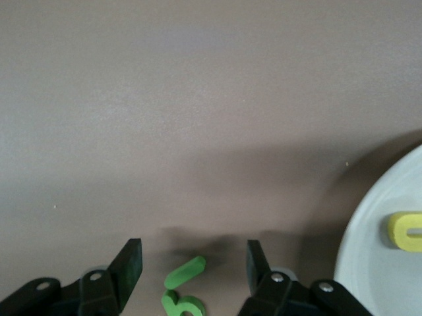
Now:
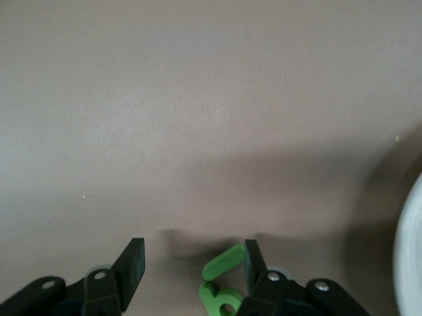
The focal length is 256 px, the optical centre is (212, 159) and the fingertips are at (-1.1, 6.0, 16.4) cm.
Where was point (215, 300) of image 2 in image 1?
[176, 307]
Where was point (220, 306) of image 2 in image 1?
[181, 313]
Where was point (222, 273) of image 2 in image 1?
[184, 282]
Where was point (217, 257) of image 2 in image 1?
[181, 266]
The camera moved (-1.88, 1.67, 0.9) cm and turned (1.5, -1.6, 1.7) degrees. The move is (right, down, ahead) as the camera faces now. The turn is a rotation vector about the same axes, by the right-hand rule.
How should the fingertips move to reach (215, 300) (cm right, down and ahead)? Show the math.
In image 1: (176, 307)
Lens distortion: small
Without the rotation = (176, 307) rotated by (-1.5, 1.6, -1.7) degrees = (187, 316)
Parallax in x = 187 - 215 = -28 px
Pixels from centre = 187 - 212 = -25 px
Depth = (focal length * move right - pixels from centre * move ahead) / parallax = (256 * (-1.88) - (-25) * 0.9) / (-28) = (-481.28 - (-22.5)) / (-28) = -458.78 / (-28) = 16.4 cm
Right of the camera: about 0.2 cm
Down from the camera: about 9.2 cm
Offset = (right, down, depth) - fingertips = (0.2, 9.2, 16.4) - (-1.1, 6.0, 16.4) = (1.3, 3.2, 0.0) cm
Between the fingers? no
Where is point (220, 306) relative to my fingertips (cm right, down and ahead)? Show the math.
In image 1: (181, 313)
Lens distortion: small
Without the rotation = (181, 313) rotated by (-1.5, 1.6, -1.7) degrees = (193, 323)
Parallax in x = 193 - 220 = -27 px
Pixels from centre = 193 - 212 = -19 px
Depth = (focal length * move right - pixels from centre * move ahead) / parallax = (256 * (-1.88) - (-19) * 0.9) / (-27) = (-481.28 - (-17.1)) / (-27) = -464.18 / (-27) = 17.2 cm
Right of the camera = (x - centre x) * depth / focal length = (220 - 212) * 17.2 / 256 = 0.5 cm
Down from the camera = (y - centre y) * depth / focal length = (306 - 159) * 17.2 / 256 = 9.9 cm
Offset = (right, down, depth) - fingertips = (0.5, 9.9, 17.2) - (-1.1, 6.0, 16.4) = (1.6, 3.9, 0.8) cm
Between the fingers? no
